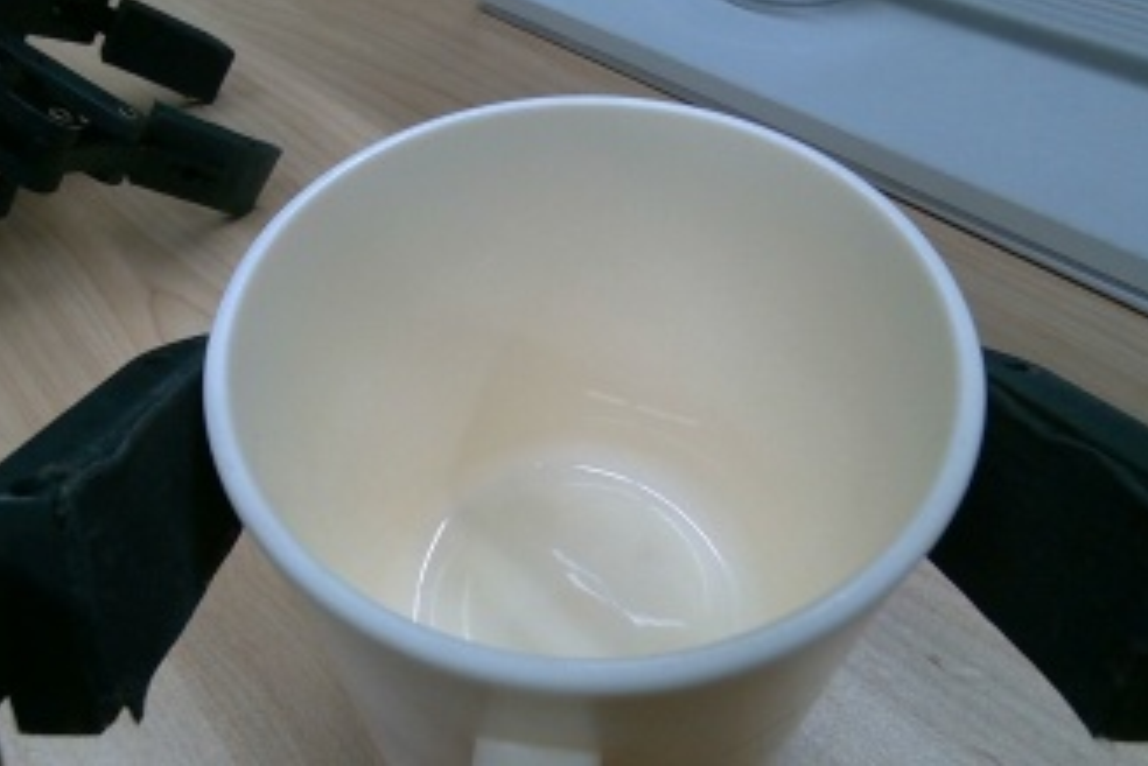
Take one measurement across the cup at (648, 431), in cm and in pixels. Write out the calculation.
True size: about 7.1 cm
Opposite edges: (211, 431), (978, 431)
Size in pixels = 978 - 211 = 767 px
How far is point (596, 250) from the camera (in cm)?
11.9
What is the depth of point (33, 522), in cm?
6.1
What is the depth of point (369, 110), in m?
0.28
